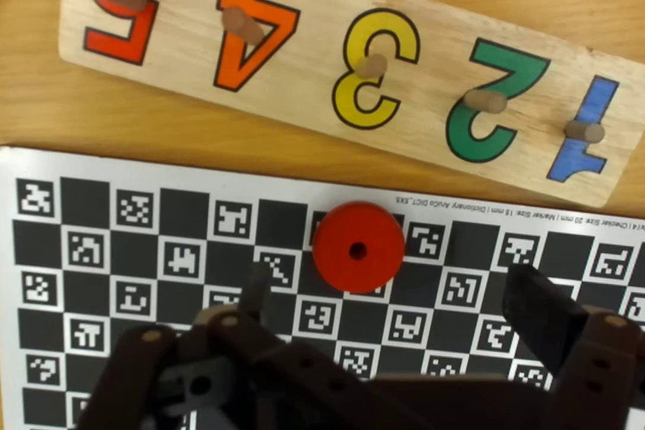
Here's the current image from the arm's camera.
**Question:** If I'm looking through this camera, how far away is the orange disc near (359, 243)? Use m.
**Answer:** ~0.180 m

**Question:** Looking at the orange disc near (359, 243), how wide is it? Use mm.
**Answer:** ~36 mm

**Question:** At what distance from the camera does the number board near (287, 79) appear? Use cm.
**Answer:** ~16.0 cm

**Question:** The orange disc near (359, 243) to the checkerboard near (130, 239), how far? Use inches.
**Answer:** ~3.8 in

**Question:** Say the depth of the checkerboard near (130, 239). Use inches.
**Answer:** ~7.2 in

